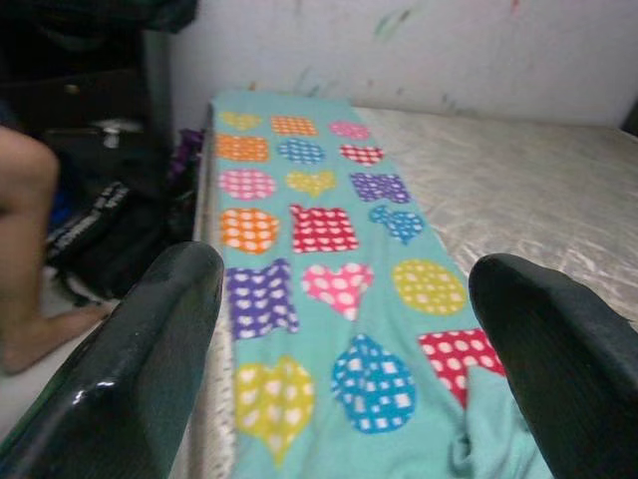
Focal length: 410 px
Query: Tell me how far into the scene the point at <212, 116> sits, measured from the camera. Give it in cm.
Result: It's roughly 117.8 cm from the lens.
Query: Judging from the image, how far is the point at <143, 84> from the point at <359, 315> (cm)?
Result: Just about 77.4 cm.
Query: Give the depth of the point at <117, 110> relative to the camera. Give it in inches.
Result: Maybe 39.5 in.
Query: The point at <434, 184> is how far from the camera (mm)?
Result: Around 1067 mm.
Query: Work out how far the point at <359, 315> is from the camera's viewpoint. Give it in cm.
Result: 63.2 cm or so.
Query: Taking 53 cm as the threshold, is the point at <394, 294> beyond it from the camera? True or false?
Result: True
